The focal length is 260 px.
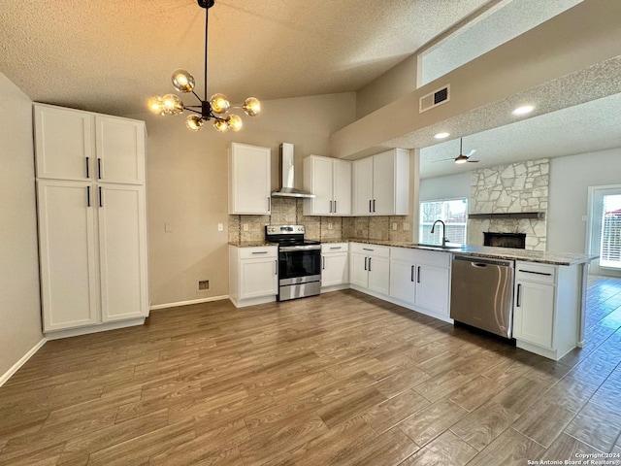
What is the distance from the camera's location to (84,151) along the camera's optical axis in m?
2.64

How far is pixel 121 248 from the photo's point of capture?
2889 mm

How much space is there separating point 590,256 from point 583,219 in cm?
471

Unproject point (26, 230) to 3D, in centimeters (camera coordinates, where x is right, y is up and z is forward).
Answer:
(-259, 2, 235)

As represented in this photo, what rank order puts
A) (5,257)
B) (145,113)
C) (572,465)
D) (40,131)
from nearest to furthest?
1. (572,465)
2. (5,257)
3. (40,131)
4. (145,113)

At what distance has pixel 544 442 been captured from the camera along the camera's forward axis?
1445 millimetres

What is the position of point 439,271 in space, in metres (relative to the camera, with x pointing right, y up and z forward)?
(1.59, -0.47, 3.17)

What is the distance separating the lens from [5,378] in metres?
2.00

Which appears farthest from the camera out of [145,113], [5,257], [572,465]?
[145,113]

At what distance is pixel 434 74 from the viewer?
4301 millimetres

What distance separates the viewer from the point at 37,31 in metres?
1.85

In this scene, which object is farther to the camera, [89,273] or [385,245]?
[385,245]

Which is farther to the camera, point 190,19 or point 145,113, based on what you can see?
point 145,113

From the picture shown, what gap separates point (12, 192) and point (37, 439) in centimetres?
191

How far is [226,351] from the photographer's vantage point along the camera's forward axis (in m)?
2.46

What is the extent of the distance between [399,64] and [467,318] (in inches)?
147

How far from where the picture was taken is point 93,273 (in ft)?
9.05

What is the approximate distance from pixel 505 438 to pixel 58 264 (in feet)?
12.9

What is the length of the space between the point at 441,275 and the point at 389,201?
1.43 m

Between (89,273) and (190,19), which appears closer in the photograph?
(190,19)

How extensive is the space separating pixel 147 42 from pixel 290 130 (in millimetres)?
2584

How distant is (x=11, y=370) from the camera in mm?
2078

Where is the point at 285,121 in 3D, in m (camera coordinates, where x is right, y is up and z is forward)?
(-0.43, 1.95, 4.51)
